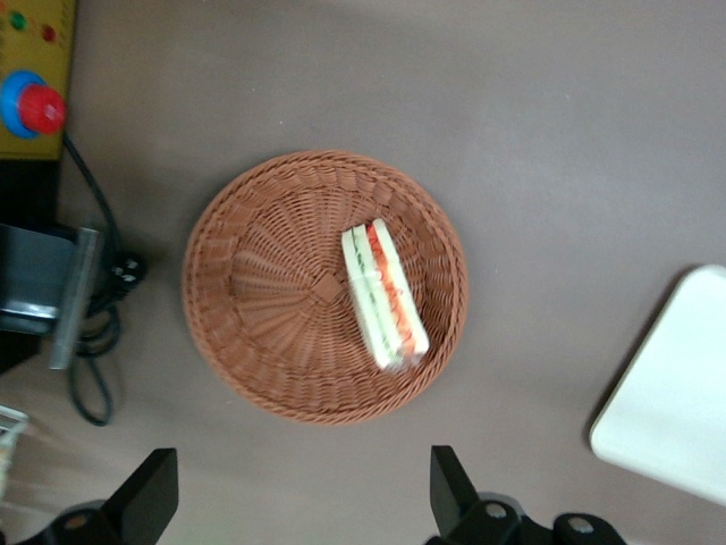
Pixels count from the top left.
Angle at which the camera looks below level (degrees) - 76°
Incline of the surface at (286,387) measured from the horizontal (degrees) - 55°
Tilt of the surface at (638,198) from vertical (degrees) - 90°
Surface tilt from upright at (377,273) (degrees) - 50°
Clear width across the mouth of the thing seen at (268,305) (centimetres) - 27.2 cm
